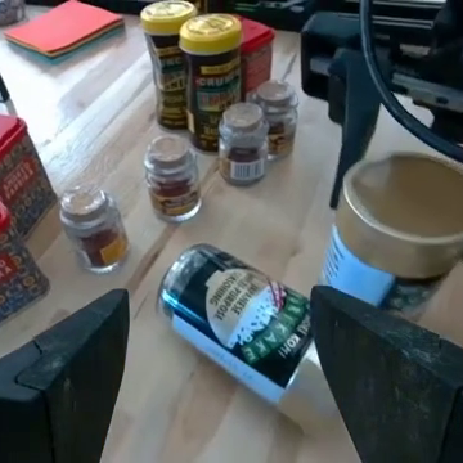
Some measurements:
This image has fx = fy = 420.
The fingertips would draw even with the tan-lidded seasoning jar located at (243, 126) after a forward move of 229 mm.
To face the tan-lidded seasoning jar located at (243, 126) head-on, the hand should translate 40 mm to the right and 25 mm up.
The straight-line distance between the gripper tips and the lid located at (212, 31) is 268 mm.
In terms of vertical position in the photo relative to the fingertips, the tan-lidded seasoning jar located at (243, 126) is further up.
